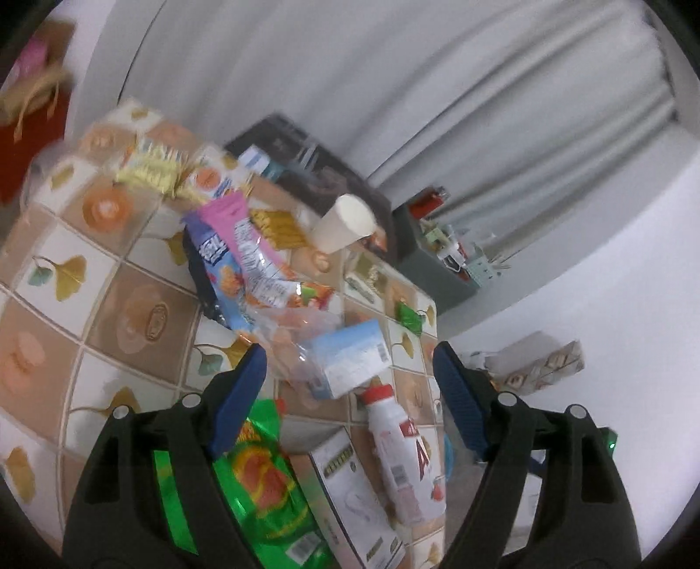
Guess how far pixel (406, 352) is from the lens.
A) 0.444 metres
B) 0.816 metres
A)

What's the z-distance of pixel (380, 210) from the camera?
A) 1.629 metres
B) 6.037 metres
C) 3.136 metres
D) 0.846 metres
D)

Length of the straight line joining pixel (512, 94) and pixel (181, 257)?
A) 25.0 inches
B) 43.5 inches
B)

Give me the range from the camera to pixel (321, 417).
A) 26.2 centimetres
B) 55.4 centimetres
A)

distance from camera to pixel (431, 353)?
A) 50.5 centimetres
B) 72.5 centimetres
A)

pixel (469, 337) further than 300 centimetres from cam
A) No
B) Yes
A)

